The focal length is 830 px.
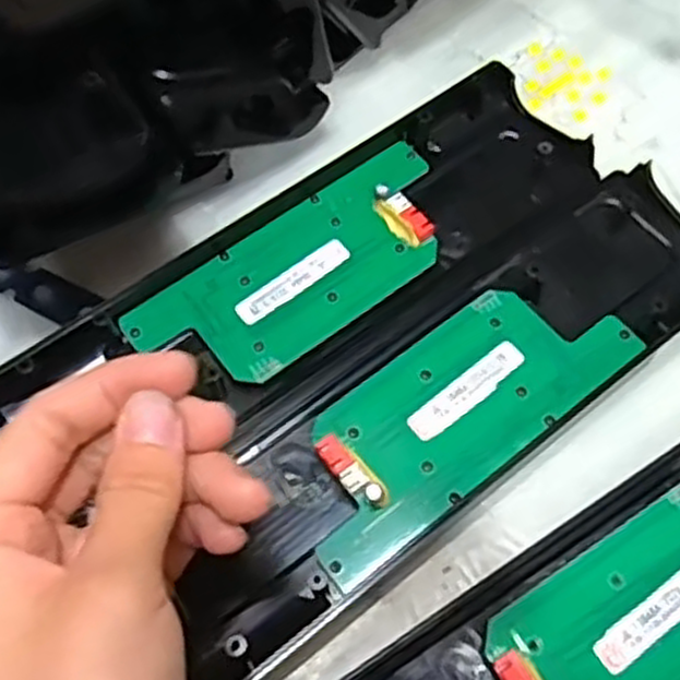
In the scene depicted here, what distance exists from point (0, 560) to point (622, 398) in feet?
0.703

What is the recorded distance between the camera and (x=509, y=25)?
15.35 inches

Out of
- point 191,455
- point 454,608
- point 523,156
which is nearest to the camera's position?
point 191,455

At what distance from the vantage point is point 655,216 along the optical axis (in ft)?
1.092

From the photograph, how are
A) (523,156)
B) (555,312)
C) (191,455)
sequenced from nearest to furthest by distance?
(191,455) → (555,312) → (523,156)

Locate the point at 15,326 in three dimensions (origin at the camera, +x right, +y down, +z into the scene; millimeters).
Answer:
(-125, -5, 323)

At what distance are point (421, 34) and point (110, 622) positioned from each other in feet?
1.015

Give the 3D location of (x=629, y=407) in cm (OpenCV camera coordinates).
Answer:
(10.4, 2.4, 30.3)

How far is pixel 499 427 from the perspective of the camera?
0.956ft

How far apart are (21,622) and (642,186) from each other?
0.895ft

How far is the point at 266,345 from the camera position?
1.010ft

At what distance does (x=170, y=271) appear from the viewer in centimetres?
32.4

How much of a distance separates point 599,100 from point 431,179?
0.092 meters

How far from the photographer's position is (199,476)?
22.4 cm

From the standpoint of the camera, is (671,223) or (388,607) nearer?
(388,607)

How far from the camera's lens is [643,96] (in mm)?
366

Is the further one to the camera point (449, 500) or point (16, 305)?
point (16, 305)

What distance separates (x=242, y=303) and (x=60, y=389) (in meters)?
0.105

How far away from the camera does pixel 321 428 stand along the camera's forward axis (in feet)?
0.964

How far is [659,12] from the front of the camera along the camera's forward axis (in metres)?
0.390

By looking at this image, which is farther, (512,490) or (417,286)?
(417,286)

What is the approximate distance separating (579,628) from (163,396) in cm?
14.6

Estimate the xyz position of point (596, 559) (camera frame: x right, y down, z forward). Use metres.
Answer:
(0.082, 0.070, 0.269)
